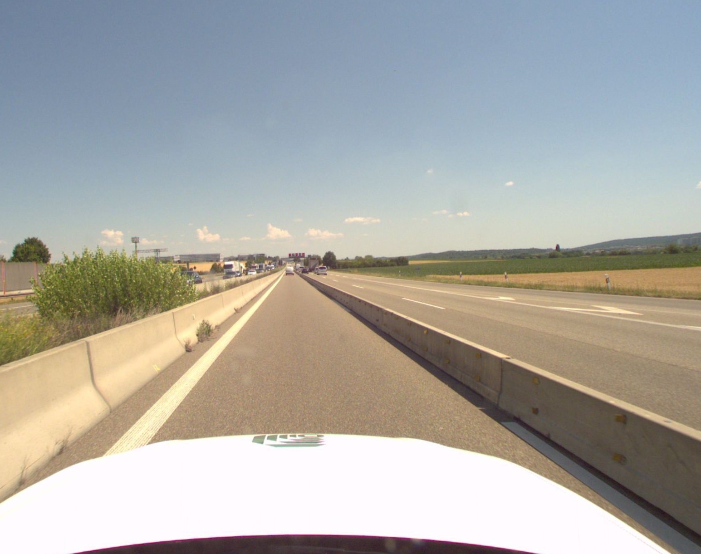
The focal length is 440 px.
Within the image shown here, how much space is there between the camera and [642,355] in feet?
27.6

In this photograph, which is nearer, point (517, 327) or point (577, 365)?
point (577, 365)

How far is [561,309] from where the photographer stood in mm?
16962

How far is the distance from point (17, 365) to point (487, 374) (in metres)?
4.81

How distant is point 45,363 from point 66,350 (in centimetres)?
38

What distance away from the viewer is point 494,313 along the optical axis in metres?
15.6

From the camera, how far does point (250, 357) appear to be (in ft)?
24.8

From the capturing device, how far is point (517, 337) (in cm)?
1021

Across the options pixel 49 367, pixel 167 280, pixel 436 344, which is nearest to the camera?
pixel 49 367

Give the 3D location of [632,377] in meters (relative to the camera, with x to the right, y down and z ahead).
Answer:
(3.74, 1.34, 6.73)

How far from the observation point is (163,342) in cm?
701

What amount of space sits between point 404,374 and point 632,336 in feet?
21.3

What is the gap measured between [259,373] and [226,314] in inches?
299

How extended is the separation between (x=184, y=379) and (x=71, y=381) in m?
2.05

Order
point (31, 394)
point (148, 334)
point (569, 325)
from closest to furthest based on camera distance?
point (31, 394) → point (148, 334) → point (569, 325)

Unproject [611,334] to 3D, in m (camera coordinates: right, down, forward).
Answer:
(5.67, 1.25, 10.95)

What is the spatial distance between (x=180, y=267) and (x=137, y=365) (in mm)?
4989

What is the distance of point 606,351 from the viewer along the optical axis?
876cm

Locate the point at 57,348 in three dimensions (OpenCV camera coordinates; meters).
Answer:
(-2.88, 0.70, 3.92)

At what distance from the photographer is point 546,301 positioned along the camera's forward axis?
68.8 ft

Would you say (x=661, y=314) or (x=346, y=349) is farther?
(x=661, y=314)

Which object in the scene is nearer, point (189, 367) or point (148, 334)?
point (148, 334)

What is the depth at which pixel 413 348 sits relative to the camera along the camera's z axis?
8.20 meters
